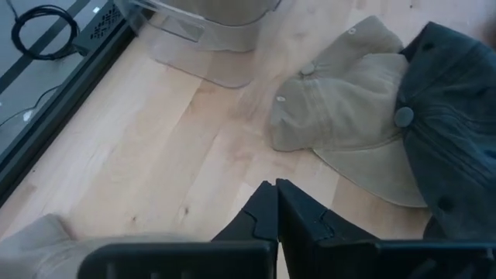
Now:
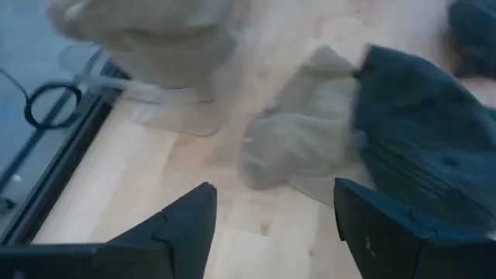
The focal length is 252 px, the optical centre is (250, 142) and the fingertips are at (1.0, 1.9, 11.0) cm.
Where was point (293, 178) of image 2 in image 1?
[320, 146]
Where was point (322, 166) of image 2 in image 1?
[355, 138]
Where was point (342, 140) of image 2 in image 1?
[382, 115]
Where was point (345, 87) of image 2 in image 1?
[391, 62]
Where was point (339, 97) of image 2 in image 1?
[384, 71]
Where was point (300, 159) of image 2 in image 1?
[336, 127]
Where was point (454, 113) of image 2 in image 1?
out of view
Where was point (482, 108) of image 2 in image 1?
out of view
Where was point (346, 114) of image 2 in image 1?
[391, 89]
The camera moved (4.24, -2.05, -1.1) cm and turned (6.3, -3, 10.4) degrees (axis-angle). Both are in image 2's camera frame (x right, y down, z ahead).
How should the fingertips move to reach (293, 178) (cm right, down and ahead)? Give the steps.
Same point in image 1: (320, 146)
Lens distortion: small
With the camera's turn undone = (320, 146) rotated by (-6.3, 3, -10.4) degrees = (337, 160)
Shift in x = 337 − 293 = 44 px
Pixels from centre = 337 − 250 = 87 px
Depth = (focal length × move right − pixels from centre × move ahead) / shift = (252 × 4.24 − 87 × (-1.1)) / 44 = (1068.48 − (-95.7)) / 44 = 1164.18 / 44 = 26.5 cm
Right of the camera = (x − centre x) × depth / focal length = (293 − 250) × 26.5 / 252 = 4.5 cm
Down from the camera = (y − centre y) × depth / focal length = (178 − 142) × 26.5 / 252 = 3.8 cm
From the fingertips = (right, down, depth) − fingertips = (4.5, 3.8, 26.5) − (1.0, 1.9, 11.0) = (3.5, 1.9, 15.5) cm
Between the fingers? no
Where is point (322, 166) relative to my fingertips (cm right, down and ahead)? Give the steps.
Same point in image 1: (355, 138)
Lens distortion: small
With the camera's turn undone = (355, 138) rotated by (-6.3, 3, -10.4) degrees = (371, 145)
Shift in x = 371 − 322 = 49 px
Pixels from centre = 371 − 250 = 121 px
Depth = (focal length × move right − pixels from centre × move ahead) / shift = (252 × 4.24 − 121 × (-1.1)) / 49 = (1068.48 − (-133.1)) / 49 = 1201.58 / 49 = 24.5 cm
Right of the camera = (x − centre x) × depth / focal length = (322 − 250) × 24.5 / 252 = 7.0 cm
Down from the camera = (y − centre y) × depth / focal length = (166 − 142) × 24.5 / 252 = 2.3 cm
From the fingertips = (right, down, depth) − fingertips = (7.0, 2.3, 24.5) − (1.0, 1.9, 11.0) = (6.0, 0.4, 13.5) cm
Between the fingers? no
